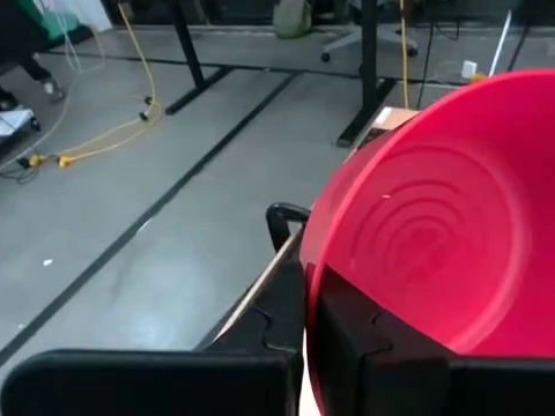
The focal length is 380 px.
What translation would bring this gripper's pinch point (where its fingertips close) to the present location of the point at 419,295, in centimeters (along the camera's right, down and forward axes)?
(4.9, 1.5, 4.1)

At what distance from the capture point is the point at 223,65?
312.4 centimetres

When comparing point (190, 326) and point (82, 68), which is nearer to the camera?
point (190, 326)

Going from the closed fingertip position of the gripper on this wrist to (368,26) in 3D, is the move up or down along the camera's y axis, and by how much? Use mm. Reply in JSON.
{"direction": "up", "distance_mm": 947}

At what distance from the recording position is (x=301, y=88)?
2638mm

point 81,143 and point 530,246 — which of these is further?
point 81,143

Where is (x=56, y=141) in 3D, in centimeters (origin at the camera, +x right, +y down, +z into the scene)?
(-162.2, -48.6, 268.6)

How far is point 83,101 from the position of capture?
3107mm

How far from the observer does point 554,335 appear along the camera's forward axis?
14.6cm

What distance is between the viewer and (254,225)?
1.78 metres

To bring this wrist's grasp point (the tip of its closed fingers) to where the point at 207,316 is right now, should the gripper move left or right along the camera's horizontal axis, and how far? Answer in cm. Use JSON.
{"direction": "left", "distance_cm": 28.9}

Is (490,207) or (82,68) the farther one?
(82,68)

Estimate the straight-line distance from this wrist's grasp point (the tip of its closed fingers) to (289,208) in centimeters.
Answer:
39.4

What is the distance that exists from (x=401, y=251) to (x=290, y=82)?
2.75 metres

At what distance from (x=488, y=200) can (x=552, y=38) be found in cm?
302.8

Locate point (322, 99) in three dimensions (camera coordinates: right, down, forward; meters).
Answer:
(0.289, -0.708, 2.467)

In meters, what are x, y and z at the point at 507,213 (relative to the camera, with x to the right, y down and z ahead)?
(0.092, 0.002, 0.151)

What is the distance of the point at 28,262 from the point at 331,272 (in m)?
2.21

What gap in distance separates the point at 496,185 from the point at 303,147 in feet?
6.62

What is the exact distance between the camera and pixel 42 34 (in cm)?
390.9

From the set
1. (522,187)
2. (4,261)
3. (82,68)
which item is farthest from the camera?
(82,68)

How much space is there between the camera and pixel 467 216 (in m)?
0.15

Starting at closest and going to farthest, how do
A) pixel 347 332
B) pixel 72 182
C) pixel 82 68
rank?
pixel 347 332 < pixel 72 182 < pixel 82 68

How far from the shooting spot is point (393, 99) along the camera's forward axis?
226.0 cm

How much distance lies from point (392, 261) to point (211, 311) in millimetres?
1445

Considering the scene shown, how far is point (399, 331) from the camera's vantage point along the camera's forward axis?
2.58 inches

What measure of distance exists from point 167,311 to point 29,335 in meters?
0.61
